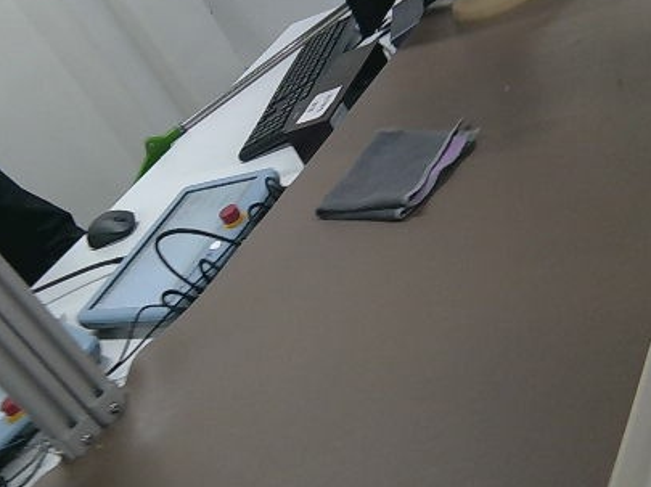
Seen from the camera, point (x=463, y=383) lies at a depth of 0.473 meters.
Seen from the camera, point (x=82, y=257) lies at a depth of 1.204 meters.
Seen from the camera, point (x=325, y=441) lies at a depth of 0.486 meters.
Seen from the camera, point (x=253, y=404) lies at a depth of 0.551 meters.
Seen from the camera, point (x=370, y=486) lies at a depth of 0.440 meters.
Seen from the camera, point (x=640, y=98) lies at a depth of 0.654 meters.
